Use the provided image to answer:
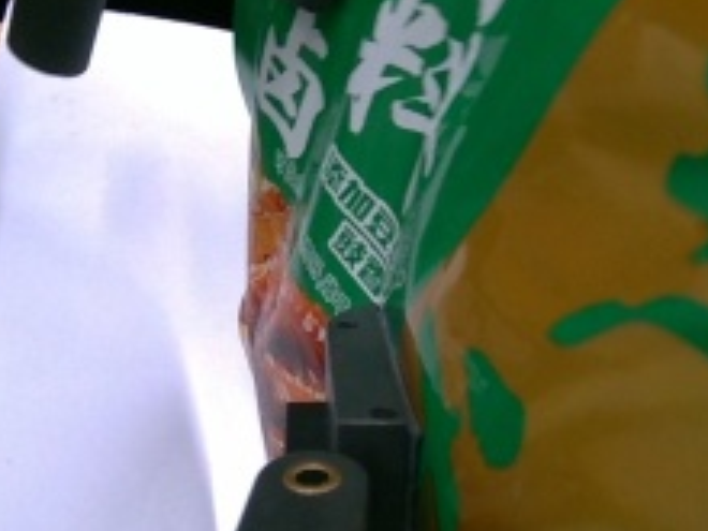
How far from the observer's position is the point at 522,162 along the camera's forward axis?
2.57 inches

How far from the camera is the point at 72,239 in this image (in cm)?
28.5

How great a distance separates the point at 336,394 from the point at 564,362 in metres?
0.032

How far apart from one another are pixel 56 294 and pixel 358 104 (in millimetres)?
201

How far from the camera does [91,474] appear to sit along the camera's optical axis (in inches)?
8.40

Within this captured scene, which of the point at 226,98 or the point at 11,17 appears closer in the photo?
the point at 11,17

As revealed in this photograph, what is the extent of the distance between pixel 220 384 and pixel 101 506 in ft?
0.204

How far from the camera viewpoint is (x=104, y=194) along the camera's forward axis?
0.310m

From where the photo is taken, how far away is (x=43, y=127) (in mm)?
334

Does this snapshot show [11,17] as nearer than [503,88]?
No

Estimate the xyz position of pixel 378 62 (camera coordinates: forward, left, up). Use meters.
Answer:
(0.095, -0.003, 0.027)

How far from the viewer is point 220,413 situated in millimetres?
244

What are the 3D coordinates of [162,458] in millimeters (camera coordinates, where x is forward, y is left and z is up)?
(224, 63, -64)

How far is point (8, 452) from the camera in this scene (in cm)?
21.1

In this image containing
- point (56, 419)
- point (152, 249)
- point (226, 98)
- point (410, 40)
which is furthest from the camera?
point (226, 98)

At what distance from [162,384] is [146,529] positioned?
55 mm

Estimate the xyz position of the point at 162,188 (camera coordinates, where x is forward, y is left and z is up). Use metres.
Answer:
(0.325, 0.089, 0.036)

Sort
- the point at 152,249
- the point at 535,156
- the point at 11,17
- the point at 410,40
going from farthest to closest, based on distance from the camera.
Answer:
the point at 152,249, the point at 11,17, the point at 410,40, the point at 535,156

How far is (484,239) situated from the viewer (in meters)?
0.069

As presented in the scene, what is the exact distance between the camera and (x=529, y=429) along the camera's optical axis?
6.3 cm

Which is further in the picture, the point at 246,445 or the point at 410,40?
the point at 246,445

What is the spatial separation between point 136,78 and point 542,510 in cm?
37.6

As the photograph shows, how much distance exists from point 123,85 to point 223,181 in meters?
0.091
